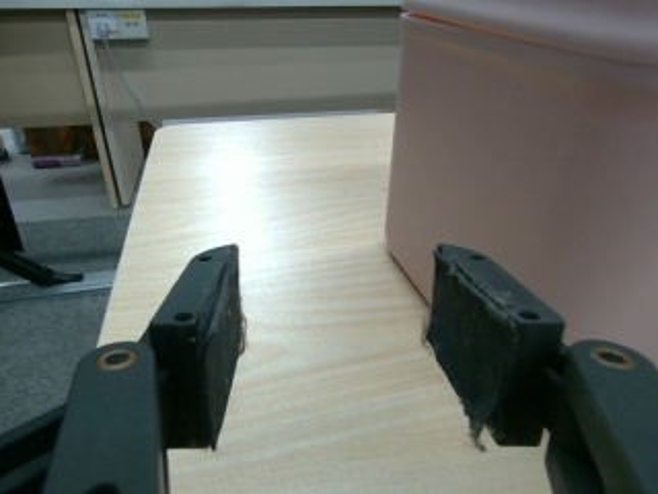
[request] I need to know if the box wall at (x=576, y=186) is closer than 0.17 metres to the camera. (Y/N)
[reply] Y
[request] I need to know if the point at (x=463, y=25) is closer than 0.3 metres to the camera. (Y/N)
[reply] Y
[request] I need to know if the point at (x=54, y=159) is closer than 0.9 metres to the camera. (Y/N)
[reply] N
